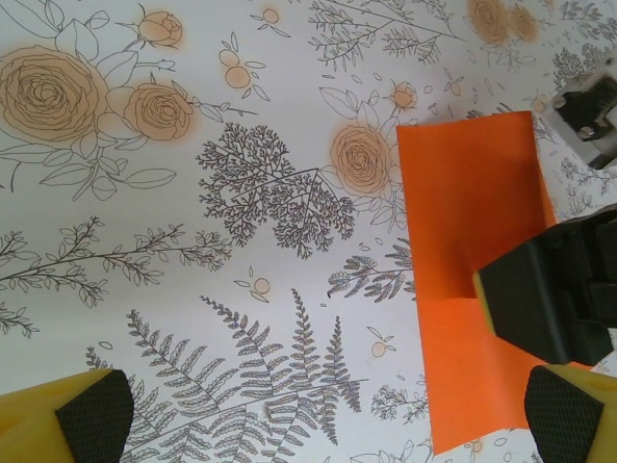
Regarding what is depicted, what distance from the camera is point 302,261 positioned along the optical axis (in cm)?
20.2

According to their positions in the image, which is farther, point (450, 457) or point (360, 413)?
point (450, 457)

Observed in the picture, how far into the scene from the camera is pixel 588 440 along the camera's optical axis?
72 mm

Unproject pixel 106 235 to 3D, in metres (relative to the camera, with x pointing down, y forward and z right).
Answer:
(0.002, 0.165, -0.081)

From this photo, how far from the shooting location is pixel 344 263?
212 millimetres

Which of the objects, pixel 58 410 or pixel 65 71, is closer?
pixel 58 410

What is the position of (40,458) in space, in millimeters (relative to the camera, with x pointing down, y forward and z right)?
(38, 68, -45)

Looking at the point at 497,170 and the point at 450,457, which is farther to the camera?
the point at 497,170

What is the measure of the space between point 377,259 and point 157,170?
0.120m

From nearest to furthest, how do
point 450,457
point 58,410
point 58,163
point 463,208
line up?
point 58,410
point 58,163
point 450,457
point 463,208

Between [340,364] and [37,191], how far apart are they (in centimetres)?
15.3

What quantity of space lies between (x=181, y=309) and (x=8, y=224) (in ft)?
0.232

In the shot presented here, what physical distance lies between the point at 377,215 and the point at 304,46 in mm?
101

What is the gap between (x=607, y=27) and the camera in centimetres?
37.8

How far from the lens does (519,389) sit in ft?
0.814

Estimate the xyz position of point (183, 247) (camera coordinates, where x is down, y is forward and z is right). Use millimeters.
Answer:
(7, 178, -54)

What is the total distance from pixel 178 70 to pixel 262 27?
0.053m

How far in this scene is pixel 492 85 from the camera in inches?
11.37

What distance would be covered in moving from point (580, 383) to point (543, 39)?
344 millimetres

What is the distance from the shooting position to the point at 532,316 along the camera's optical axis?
0.601 ft

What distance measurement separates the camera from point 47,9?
16.8cm

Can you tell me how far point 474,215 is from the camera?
25.6 centimetres

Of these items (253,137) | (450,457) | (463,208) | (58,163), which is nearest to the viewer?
(58,163)
